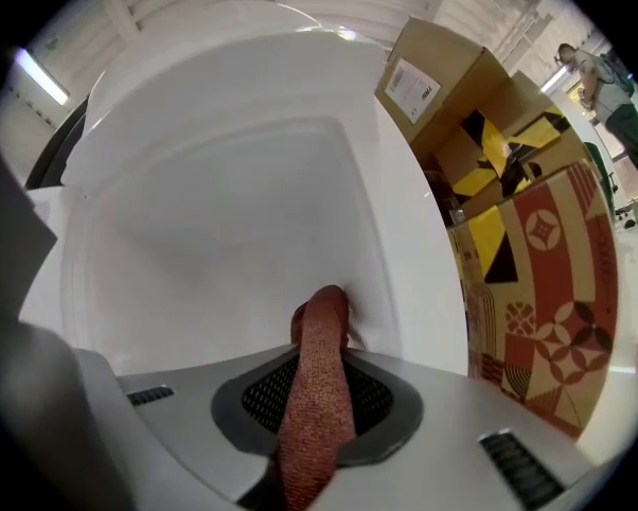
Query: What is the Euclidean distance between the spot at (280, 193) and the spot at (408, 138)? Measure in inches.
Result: Straight line: 13.6 inches.
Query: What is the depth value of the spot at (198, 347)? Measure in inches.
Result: About 7.4 inches from the camera.
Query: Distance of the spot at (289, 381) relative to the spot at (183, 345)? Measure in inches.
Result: Just about 9.1 inches.
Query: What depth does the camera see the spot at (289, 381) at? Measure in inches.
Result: Approximately 2.9 inches.
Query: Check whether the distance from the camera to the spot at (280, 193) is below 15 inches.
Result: yes
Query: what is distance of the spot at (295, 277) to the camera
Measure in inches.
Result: Depth: 8.8 inches.
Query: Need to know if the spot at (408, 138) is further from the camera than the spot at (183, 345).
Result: yes
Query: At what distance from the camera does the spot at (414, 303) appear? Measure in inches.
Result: 2.4 inches from the camera.
